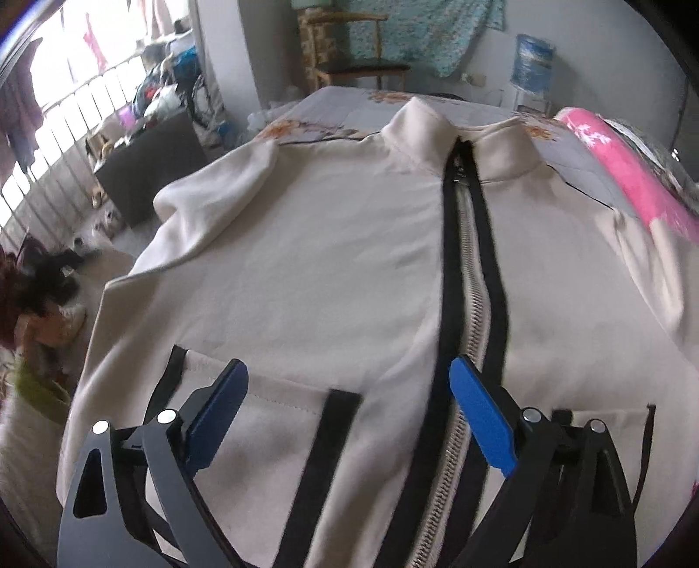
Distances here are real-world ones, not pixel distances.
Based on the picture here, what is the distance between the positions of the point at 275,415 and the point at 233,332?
55 millimetres

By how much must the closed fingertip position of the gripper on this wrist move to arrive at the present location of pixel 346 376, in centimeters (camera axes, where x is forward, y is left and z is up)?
(0.2, 0.1, -0.7)

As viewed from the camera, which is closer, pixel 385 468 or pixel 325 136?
pixel 385 468

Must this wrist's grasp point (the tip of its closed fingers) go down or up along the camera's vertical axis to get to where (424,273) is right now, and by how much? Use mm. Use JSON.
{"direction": "up", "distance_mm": 47}

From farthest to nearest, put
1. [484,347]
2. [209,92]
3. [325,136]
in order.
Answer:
[209,92]
[325,136]
[484,347]

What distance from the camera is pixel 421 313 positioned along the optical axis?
0.147m

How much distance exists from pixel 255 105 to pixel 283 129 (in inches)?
54.13

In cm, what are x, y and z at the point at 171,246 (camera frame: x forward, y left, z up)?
(19.5, 15.1, 3.8)

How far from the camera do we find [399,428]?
0.118 meters

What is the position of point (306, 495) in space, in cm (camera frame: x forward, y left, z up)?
(10.1, 1.9, -9.8)

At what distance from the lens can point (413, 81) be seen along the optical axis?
137.2 centimetres

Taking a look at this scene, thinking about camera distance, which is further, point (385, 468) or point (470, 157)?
point (470, 157)

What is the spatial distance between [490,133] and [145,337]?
13.88 inches

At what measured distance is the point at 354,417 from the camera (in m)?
0.123

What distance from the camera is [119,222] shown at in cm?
106.0

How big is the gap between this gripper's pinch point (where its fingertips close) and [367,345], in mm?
16

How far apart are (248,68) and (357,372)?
1725mm

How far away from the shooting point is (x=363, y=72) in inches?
37.60

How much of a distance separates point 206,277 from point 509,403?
19.2 cm

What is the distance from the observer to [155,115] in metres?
0.861

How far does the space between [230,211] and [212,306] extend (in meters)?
0.094

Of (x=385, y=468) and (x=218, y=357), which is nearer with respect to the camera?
(x=385, y=468)

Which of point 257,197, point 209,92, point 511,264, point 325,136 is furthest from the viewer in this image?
point 209,92

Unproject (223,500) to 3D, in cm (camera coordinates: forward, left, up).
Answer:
(9.8, 6.4, -11.0)

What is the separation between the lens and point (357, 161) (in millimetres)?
252

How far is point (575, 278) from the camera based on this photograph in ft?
0.502

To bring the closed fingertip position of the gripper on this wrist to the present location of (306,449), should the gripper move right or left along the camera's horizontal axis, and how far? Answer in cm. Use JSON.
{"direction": "left", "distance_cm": 2.0}
